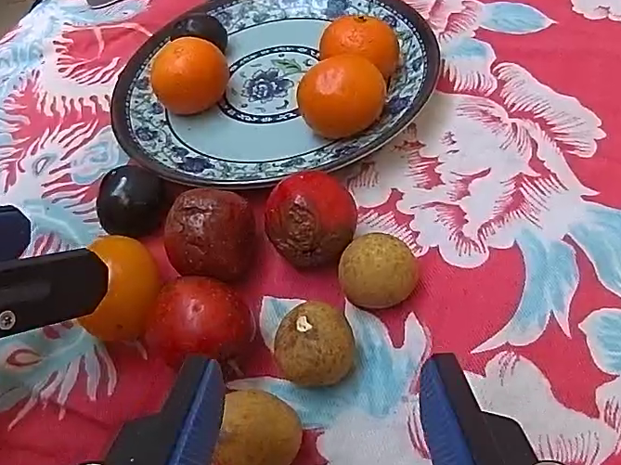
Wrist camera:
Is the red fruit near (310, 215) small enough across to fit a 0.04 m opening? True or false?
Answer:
true
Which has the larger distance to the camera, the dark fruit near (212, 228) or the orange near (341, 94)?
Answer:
the orange
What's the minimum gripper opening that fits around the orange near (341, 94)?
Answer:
0.034 m
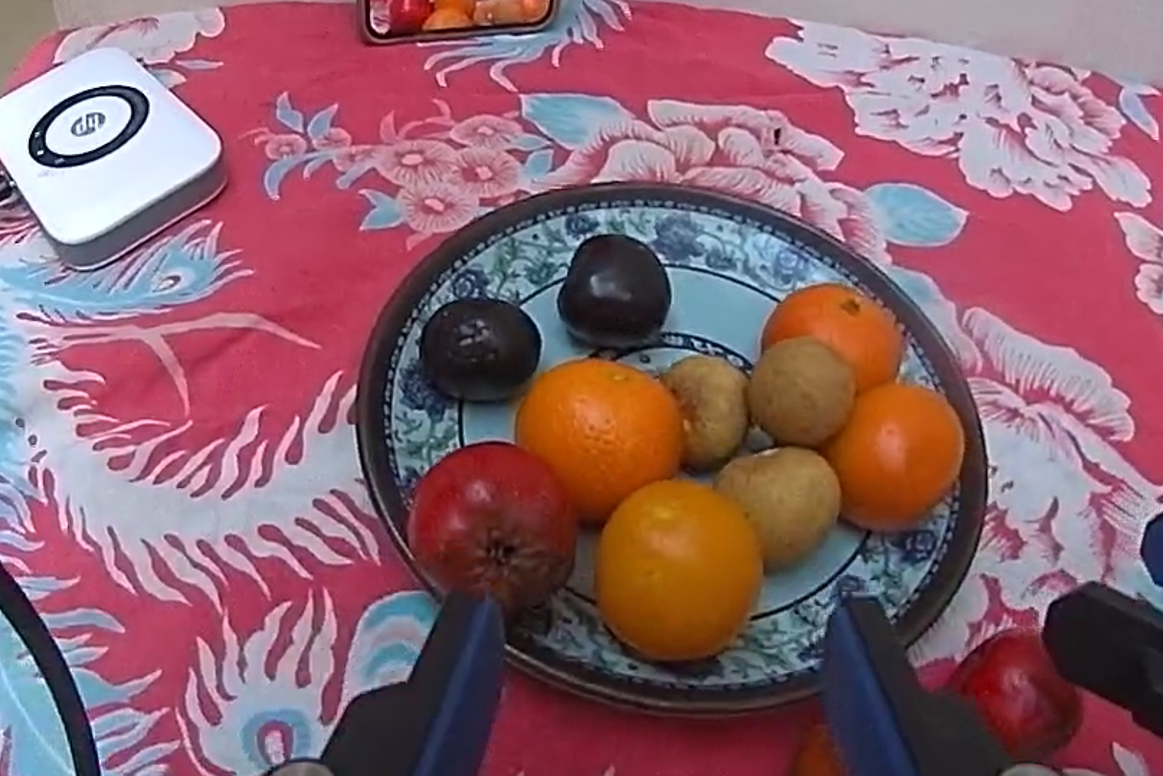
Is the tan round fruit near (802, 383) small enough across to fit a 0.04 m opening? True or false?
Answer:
true
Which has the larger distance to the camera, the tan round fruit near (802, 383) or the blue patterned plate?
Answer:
the blue patterned plate
